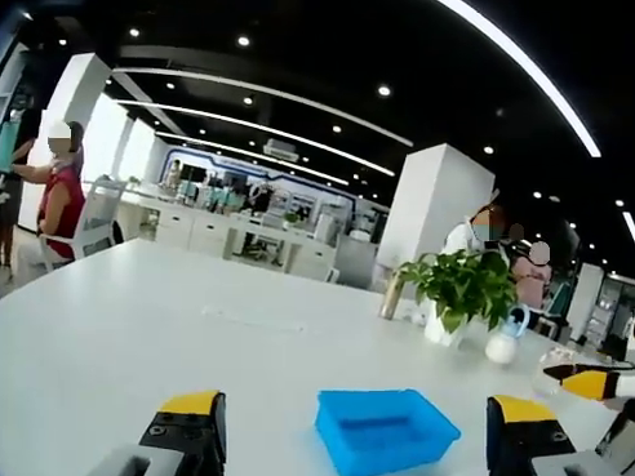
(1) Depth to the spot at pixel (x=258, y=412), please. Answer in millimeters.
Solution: Roughly 311 mm.
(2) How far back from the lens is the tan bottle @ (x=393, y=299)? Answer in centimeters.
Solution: Looks like 91.6 cm.
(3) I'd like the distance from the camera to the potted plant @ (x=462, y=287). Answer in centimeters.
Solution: Its depth is about 64.5 cm.
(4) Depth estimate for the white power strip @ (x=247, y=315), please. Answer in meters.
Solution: It's 0.637 m away.
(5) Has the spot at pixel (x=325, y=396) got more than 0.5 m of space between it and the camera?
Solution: No.
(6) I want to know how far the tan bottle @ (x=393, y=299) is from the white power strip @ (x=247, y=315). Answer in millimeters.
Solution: Approximately 523 mm.
